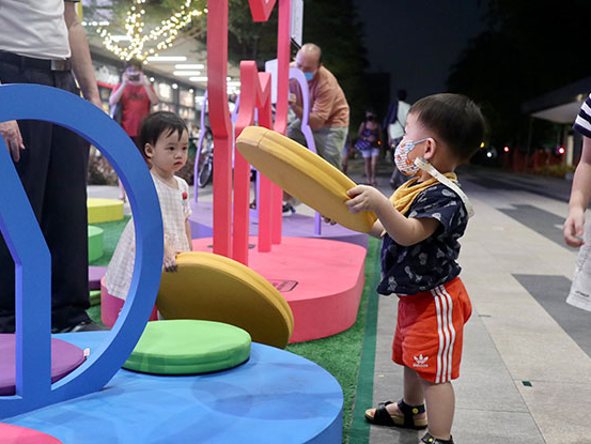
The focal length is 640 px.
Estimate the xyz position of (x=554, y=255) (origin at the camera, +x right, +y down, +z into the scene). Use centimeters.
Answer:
(255, 33, 631)

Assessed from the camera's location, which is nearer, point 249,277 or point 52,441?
point 52,441

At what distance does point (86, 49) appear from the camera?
2932mm

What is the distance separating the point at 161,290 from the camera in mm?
2577

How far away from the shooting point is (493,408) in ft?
8.17

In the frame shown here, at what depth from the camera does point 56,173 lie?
2714 mm

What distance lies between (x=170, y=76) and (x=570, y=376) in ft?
77.1

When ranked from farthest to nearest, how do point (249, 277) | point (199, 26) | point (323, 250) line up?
point (199, 26) → point (323, 250) → point (249, 277)

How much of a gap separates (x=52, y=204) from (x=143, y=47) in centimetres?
1235

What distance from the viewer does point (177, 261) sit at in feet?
8.00

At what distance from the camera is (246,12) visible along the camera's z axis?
14548mm

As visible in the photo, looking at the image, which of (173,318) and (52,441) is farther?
(173,318)

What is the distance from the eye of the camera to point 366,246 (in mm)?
5693

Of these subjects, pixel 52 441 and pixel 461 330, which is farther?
pixel 461 330

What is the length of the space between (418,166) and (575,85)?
2351cm

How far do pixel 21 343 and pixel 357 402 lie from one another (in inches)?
53.1

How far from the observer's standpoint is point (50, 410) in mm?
1703

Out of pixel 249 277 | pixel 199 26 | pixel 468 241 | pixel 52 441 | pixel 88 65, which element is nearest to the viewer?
pixel 52 441

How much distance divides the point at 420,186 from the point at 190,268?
3.04ft

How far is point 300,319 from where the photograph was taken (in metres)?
3.15

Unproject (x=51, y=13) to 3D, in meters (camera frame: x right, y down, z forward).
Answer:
(-0.97, -0.83, 2.52)

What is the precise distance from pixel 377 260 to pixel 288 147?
414 centimetres

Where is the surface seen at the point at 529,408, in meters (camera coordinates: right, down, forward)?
(0.91, 0.73, 2.50)
